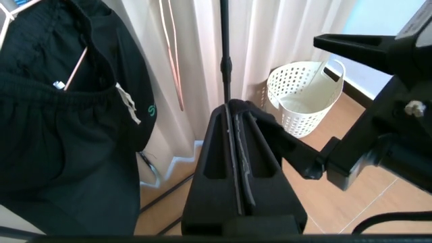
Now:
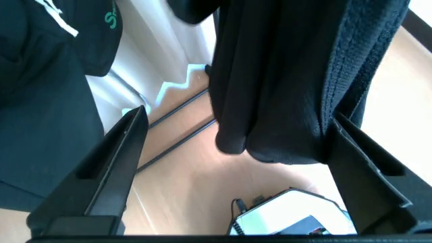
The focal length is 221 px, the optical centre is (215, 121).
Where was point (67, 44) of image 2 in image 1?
[129, 130]
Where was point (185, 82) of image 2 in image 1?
[192, 156]
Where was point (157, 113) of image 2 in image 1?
[167, 184]
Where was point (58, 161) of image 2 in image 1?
[112, 219]
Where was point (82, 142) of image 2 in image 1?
[130, 203]
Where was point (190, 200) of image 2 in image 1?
out of view
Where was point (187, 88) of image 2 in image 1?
[193, 161]
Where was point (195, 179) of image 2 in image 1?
out of view
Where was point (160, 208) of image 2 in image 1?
out of view
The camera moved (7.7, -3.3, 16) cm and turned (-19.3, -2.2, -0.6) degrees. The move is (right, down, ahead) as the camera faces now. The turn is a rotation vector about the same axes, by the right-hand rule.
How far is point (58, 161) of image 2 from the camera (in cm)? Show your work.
In image 1: (112, 219)
Lens distortion: small
With the camera's turn undone = (112, 219) rotated by (19.3, 2.2, 0.6) degrees = (130, 137)
Parallax in x = 130 - 58 = 72 px
Pixels from centre = 130 - 215 = -85 px
Depth = (focal length * move right - pixels from centre * move ahead) / parallax = (221 * 7.7 - (-85) * 16) / 72 = (1701.7 - (-1360)) / 72 = 3061.7 / 72 = 42.5 cm
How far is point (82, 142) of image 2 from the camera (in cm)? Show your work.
In image 1: (130, 203)
Lens distortion: small
With the camera's turn undone = (130, 203) rotated by (19.3, 2.2, 0.6) degrees = (144, 124)
Parallax in x = 144 - 82 = 62 px
Pixels from centre = 144 - 215 = -71 px
Depth = (focal length * move right - pixels from centre * move ahead) / parallax = (221 * 7.7 - (-71) * 16) / 62 = (1701.7 - (-1136)) / 62 = 2837.7 / 62 = 45.8 cm
